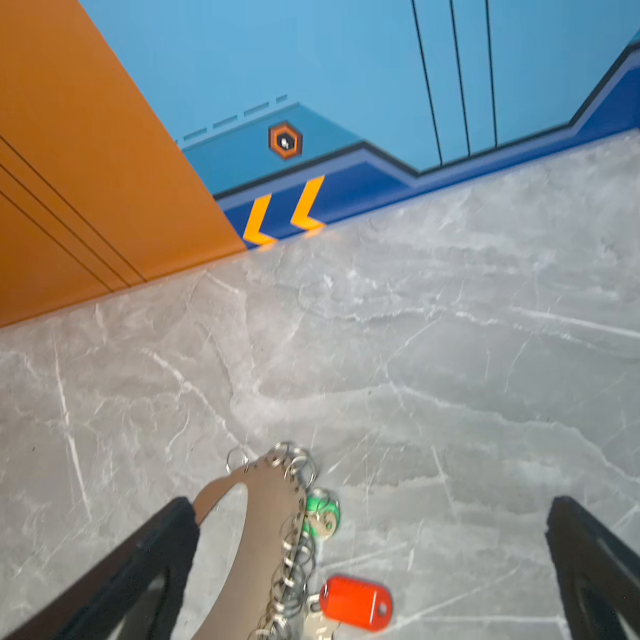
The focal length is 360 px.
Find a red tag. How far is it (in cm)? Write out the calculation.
Position in the image: (356, 603)
Endpoints: (320, 593), (392, 612)
Apparent span = sqrt((392 - 320)^2 + (612 - 593)^2) = 74 px
Actual span ≈ 4.9 cm
Depth = focal length * actual span / apparent span = 360 * 4.9 / 74 = 23.8 cm
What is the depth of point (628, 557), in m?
0.070
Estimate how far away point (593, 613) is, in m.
0.079
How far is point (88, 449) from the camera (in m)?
0.393
